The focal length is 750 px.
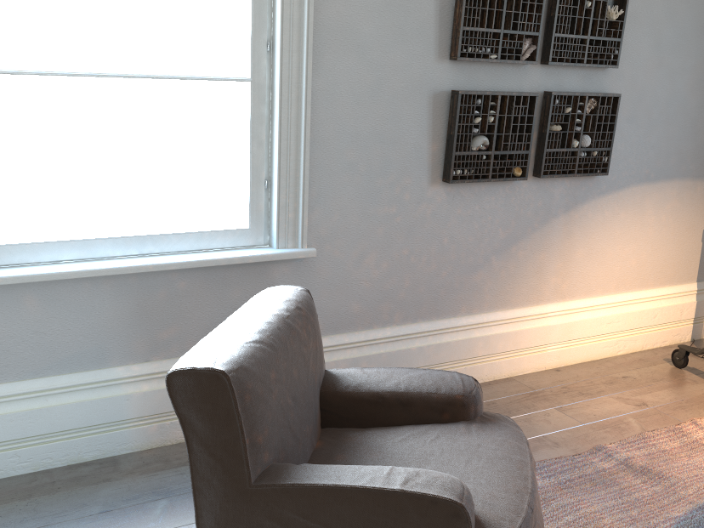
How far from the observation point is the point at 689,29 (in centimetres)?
407

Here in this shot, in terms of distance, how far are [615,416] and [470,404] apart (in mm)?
1457

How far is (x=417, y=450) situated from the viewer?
223 centimetres

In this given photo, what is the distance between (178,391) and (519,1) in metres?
2.46

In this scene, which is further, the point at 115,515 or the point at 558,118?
the point at 558,118

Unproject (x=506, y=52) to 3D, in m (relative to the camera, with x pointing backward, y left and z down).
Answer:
(-3.44, -0.70, -0.96)

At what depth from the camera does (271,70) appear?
3009mm

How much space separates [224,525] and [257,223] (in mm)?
1484

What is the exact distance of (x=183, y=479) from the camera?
280 cm

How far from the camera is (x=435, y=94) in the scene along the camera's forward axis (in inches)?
132

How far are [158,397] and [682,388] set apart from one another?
2.62 metres

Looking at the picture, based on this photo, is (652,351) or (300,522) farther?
(652,351)

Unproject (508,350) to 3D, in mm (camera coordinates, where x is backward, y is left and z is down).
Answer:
(-3892, -802, 444)

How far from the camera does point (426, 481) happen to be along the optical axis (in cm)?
181

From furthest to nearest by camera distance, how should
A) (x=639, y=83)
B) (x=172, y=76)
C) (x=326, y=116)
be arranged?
(x=639, y=83), (x=326, y=116), (x=172, y=76)

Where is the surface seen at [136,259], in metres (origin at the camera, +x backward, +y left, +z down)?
(-2.85, 0.82, -0.02)

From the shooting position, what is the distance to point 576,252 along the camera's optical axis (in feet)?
13.2

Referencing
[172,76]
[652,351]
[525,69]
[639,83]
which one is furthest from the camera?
[652,351]

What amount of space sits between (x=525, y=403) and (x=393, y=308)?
79 cm

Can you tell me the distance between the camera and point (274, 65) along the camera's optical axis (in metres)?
2.98

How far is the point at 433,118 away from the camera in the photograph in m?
3.38

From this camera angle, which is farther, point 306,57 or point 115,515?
point 306,57

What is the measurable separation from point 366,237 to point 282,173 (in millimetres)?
518
